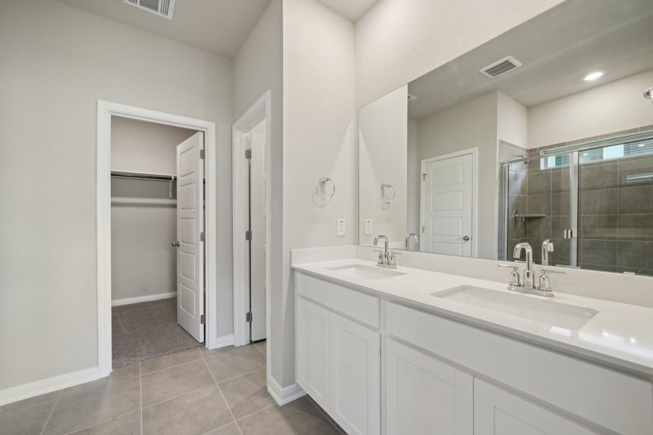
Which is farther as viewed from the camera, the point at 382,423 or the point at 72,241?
the point at 72,241

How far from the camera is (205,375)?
7.23ft

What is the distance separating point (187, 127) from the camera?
8.55ft

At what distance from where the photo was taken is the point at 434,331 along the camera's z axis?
102 centimetres

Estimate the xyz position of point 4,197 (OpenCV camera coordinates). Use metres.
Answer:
(-2.17, -0.13, 1.88)

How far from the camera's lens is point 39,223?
1.98 metres

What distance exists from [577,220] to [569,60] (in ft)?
2.22

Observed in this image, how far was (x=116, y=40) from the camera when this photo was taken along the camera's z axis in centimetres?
225

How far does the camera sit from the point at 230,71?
279cm

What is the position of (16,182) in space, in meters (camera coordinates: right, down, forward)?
(-2.13, -0.24, 1.91)

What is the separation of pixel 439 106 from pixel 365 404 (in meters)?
1.69

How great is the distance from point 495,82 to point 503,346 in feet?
4.22

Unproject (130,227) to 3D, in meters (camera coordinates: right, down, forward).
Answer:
(-2.82, 0.14, 4.02)

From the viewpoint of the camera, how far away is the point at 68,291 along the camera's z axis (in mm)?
2072

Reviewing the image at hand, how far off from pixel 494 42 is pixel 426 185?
31.5 inches

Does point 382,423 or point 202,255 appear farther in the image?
point 202,255

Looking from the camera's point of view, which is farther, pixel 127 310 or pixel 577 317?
pixel 127 310

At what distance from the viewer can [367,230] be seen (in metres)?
2.16

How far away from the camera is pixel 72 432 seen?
1620 mm

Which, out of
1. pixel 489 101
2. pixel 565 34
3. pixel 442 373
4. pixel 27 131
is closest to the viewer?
pixel 442 373

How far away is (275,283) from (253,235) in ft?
3.08

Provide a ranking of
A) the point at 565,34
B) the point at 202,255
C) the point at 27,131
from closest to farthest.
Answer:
the point at 565,34
the point at 27,131
the point at 202,255

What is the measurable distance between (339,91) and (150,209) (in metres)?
3.49
